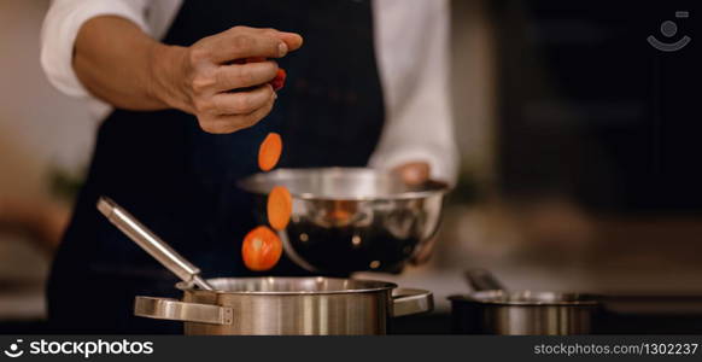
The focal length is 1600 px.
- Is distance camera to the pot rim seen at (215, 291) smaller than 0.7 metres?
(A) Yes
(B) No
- (B)
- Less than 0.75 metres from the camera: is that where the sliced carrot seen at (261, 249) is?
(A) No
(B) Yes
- (A)
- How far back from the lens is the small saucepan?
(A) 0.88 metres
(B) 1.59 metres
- (B)
